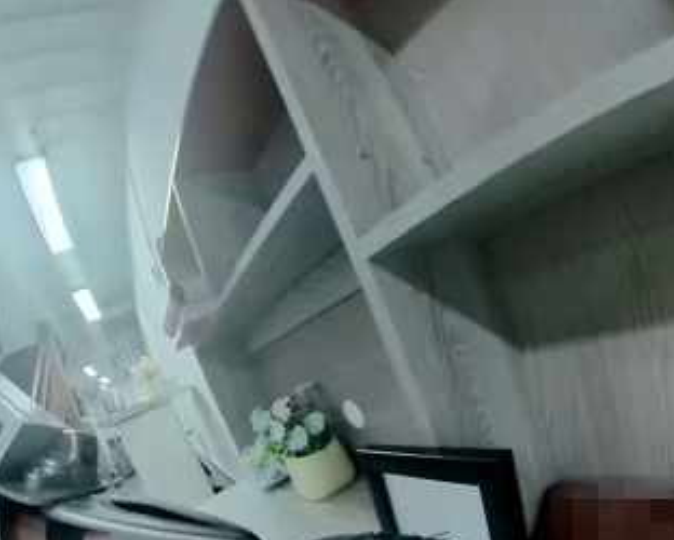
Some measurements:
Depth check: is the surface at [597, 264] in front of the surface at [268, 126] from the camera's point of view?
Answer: Yes.
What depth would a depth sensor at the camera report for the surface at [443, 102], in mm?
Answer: About 275mm.
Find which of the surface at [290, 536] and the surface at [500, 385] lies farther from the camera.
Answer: The surface at [290, 536].
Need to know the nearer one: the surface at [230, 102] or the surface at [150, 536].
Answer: The surface at [150, 536].
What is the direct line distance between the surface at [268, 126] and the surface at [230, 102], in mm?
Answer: About 81mm.
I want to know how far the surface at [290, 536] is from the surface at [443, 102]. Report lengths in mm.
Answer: About 550mm.
